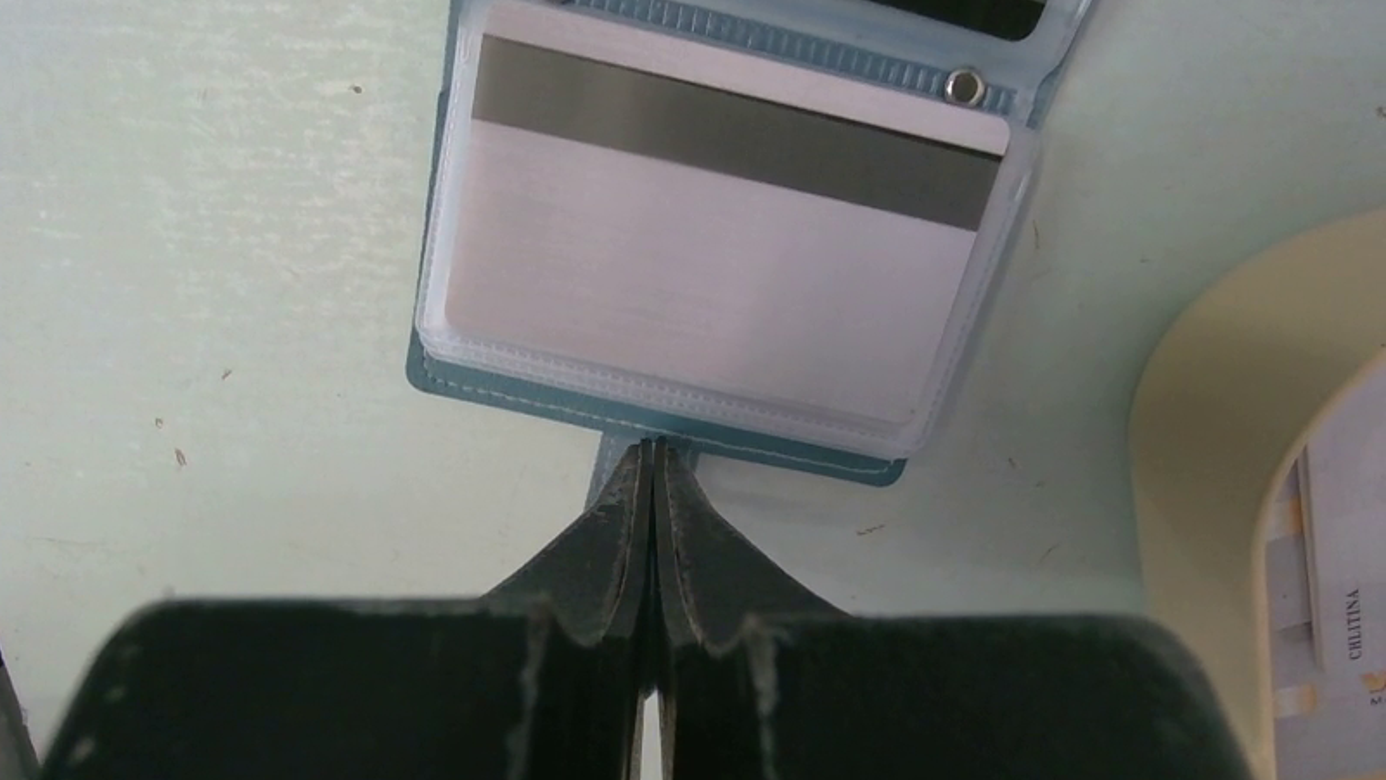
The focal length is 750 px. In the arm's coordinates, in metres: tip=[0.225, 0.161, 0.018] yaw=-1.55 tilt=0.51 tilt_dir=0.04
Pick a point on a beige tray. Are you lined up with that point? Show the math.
Beige tray: at (1219, 390)
Where the gripper would land: (651, 435)
Gap right in the image ≈ 0.095 m
Gap up in the image ≈ 0.024 m
Image right, in the arm's axes = (cos(yaw), sin(yaw)) = (cos(-1.55), sin(-1.55)) = (0.021, -1.000)
Image up, in the arm's axes = (-sin(yaw), cos(yaw)) = (1.000, 0.021)
Move = gap right × image right + gap up × image up = 0.095 × (0.021, -1.000) + 0.024 × (1.000, 0.021) = (0.026, -0.094) m
Goal = tip + move = (0.225, 0.161) + (0.026, -0.094) = (0.251, 0.067) m
Length of the move = √(0.026² + (-0.094)²) = 0.098 m
Lined up (within 0.02 m)? 0.098 ≥ 0.02, so no
